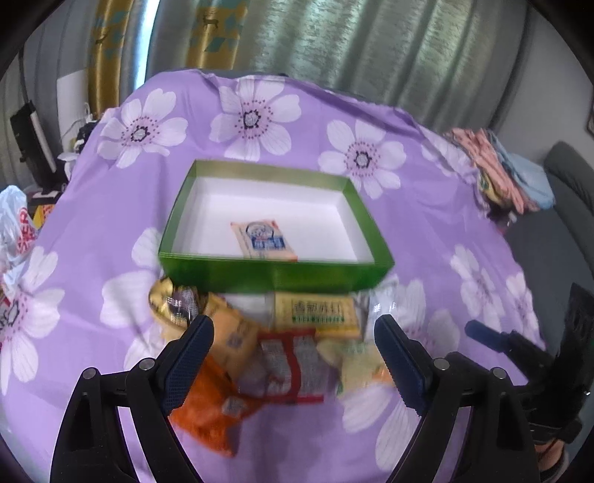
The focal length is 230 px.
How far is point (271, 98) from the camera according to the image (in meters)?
0.453

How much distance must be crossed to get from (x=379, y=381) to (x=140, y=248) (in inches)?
12.99

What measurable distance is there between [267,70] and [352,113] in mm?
500

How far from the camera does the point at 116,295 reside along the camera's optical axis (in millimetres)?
209

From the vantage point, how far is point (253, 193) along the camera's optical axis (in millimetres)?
383

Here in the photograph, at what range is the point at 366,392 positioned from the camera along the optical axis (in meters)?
0.213

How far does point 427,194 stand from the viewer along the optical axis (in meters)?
0.538

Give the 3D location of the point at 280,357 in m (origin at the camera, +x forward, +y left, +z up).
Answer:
(0.206, 0.014, -0.101)

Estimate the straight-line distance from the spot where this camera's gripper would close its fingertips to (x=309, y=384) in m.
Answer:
0.118

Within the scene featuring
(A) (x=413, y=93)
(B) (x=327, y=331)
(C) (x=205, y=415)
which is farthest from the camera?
(A) (x=413, y=93)

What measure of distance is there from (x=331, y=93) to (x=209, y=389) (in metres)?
0.586

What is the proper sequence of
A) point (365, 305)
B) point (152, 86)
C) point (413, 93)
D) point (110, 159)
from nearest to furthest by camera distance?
point (365, 305), point (110, 159), point (152, 86), point (413, 93)

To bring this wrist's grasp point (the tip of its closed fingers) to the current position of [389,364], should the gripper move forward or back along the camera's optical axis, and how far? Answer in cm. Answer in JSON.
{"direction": "back", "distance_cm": 4.5}

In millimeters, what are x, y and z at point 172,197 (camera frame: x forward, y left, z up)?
(341, 207, 96)

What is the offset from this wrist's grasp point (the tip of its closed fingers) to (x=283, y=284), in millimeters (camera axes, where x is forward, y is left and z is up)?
(127, 13, 0)

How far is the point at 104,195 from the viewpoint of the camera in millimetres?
300

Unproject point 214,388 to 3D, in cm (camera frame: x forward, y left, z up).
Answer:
(13.8, 5.8, -9.8)

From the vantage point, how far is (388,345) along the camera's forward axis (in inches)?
3.56

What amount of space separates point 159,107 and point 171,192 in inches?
11.38

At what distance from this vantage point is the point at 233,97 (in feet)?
1.365

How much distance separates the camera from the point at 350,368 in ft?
0.647

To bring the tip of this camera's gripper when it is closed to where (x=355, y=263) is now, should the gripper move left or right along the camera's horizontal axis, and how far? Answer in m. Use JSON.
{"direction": "right", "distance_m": 0.066}

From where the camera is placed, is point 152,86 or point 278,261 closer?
point 278,261

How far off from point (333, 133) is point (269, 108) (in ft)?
0.552

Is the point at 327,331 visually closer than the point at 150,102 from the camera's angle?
Yes

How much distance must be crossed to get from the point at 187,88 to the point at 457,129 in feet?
3.002

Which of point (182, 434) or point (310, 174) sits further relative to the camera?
point (310, 174)
